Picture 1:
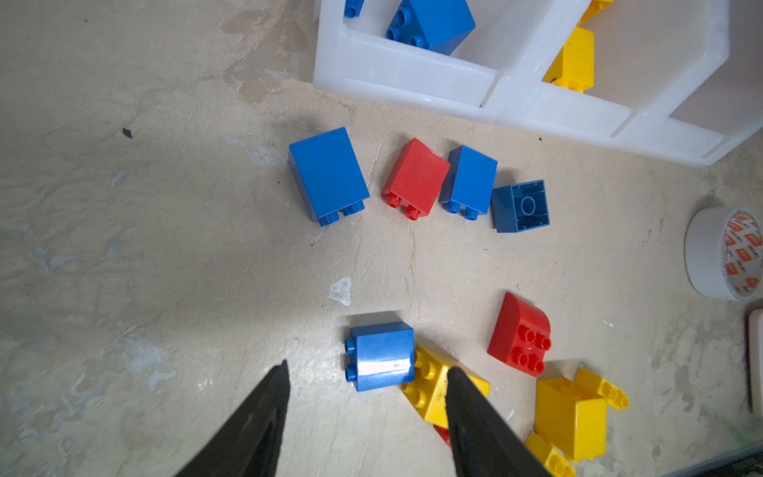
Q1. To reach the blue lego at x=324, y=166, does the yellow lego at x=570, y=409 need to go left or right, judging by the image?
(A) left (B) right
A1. (A)

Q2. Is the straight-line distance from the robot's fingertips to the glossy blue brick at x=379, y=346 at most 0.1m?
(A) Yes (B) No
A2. (A)

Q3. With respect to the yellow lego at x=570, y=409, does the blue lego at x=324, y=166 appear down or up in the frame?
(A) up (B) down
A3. (A)

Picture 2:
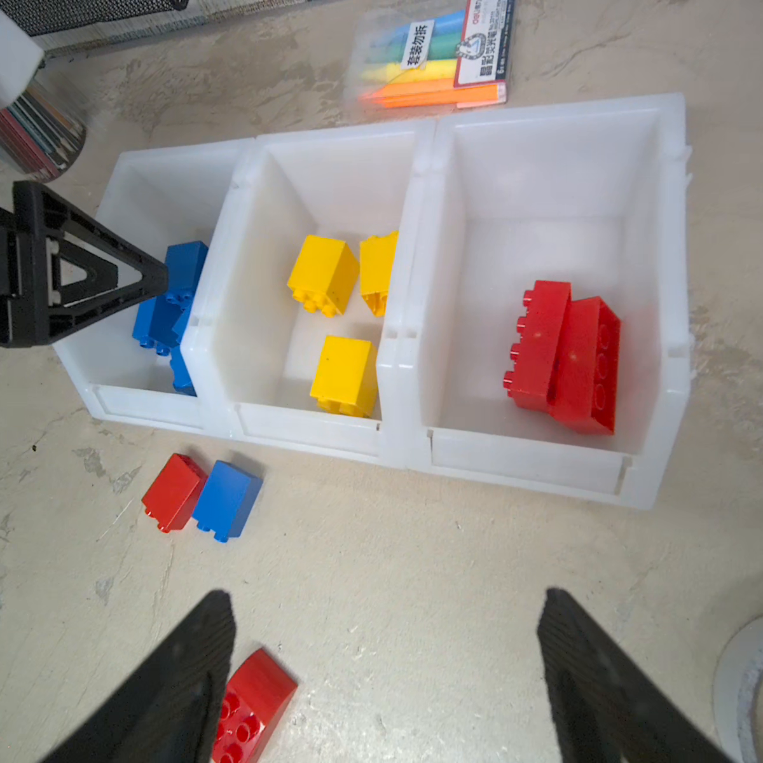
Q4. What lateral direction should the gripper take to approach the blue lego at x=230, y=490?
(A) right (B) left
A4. (B)

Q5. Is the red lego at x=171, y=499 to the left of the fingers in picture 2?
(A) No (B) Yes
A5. (B)

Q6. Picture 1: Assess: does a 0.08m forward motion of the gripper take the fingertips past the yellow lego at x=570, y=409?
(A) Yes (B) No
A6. (A)

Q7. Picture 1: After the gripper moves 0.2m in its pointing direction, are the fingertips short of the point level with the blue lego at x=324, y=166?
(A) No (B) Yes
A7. (A)

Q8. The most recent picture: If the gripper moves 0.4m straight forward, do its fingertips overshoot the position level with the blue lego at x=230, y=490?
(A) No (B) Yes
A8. (B)

